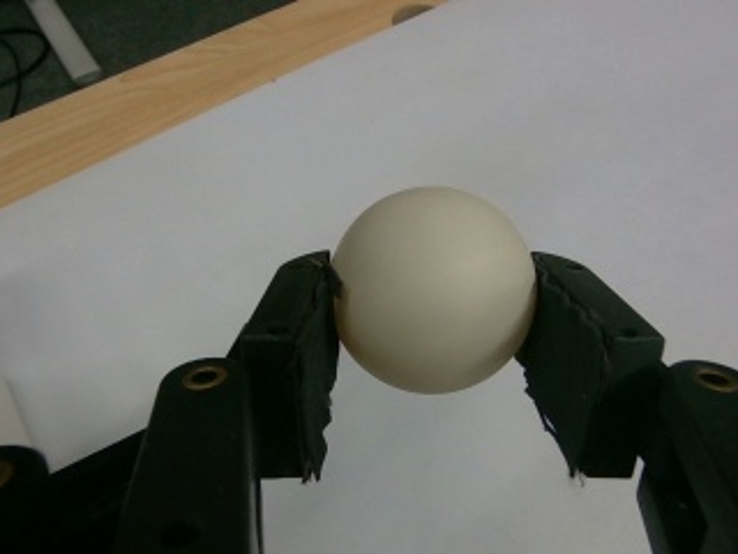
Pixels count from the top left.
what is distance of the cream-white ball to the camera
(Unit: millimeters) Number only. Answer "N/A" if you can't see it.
85

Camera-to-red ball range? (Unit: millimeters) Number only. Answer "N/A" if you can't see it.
N/A

